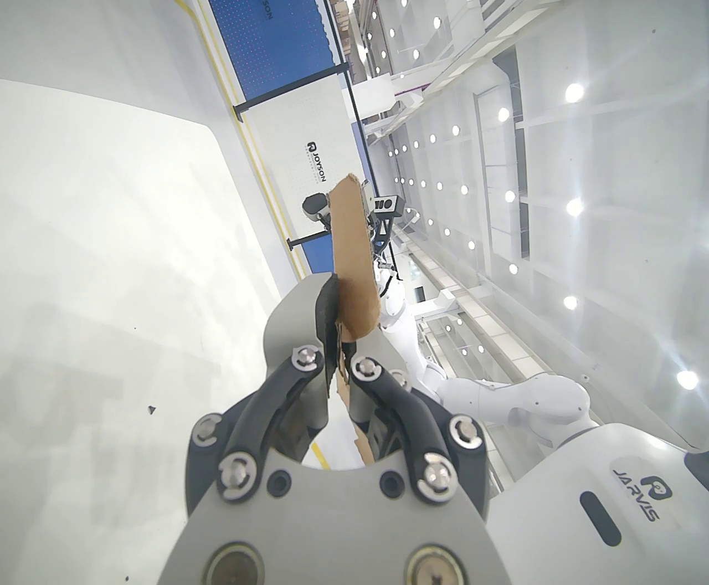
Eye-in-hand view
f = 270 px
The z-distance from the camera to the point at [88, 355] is 19.5 cm.
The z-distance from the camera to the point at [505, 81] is 413.5 cm.
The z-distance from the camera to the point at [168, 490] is 22.9 cm.
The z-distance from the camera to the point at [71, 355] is 18.2 cm.
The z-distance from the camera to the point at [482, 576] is 4.3 cm.
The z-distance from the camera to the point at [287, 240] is 310.5 cm.
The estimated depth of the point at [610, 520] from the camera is 28.8 cm.
